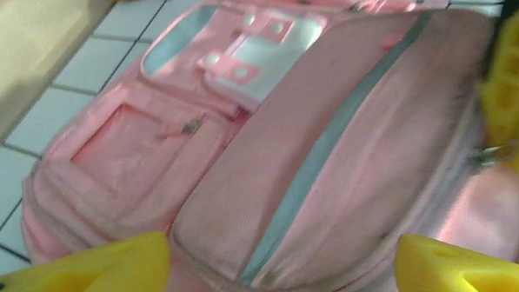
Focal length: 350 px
Do we move right or left to line up with the bag located at (222, 151)?
Answer:
Left.
Would the bag located at (222, 151) remain out ahead of the end effector after it moves 60 mm forward? (yes/no)
Answer:
Yes.
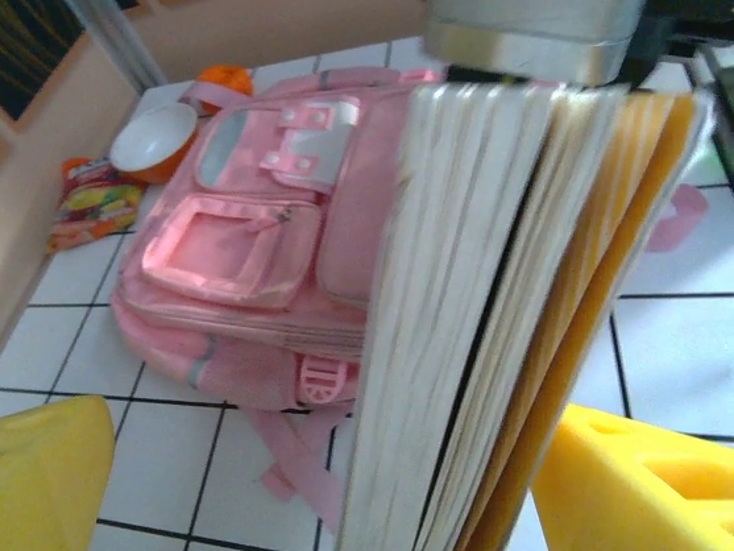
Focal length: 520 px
Do we move right or left to line up with the pink fabric located at (674, 228)?
Answer:
Right.
Would the pink fabric located at (674, 228) remain out ahead of the end effector after it moves 400 mm forward? (yes/no)
Answer:
No.
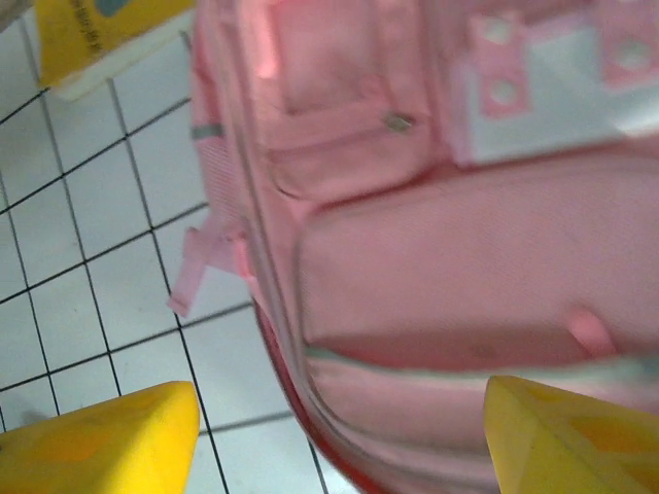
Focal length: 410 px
Do we move right or left to line up with the pink buckle located at (497, 36)?
Answer:
Right.
Would the pink buckle located at (497, 36) remain out ahead of the end effector after it moves 77 mm forward? (yes/no)
Answer:
Yes.
